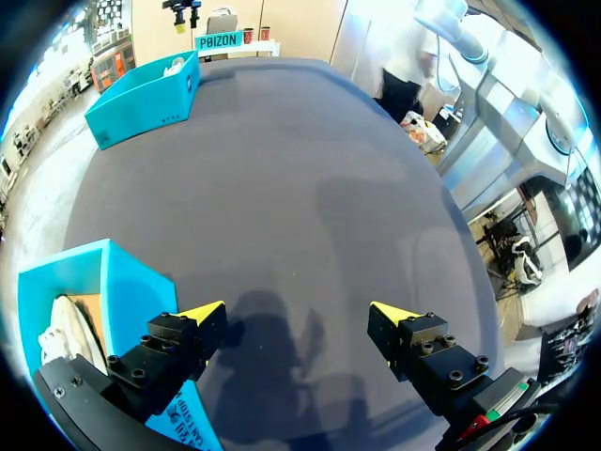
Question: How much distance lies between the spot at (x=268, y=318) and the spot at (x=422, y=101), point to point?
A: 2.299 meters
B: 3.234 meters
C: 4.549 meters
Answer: B

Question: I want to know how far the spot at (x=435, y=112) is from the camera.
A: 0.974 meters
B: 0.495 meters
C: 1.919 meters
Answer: C

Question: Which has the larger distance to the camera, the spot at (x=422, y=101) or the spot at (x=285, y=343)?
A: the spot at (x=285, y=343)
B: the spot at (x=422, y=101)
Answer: B

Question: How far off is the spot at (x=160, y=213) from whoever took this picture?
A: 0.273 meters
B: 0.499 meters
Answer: A

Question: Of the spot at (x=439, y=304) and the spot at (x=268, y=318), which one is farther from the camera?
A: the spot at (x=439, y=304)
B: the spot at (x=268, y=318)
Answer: A

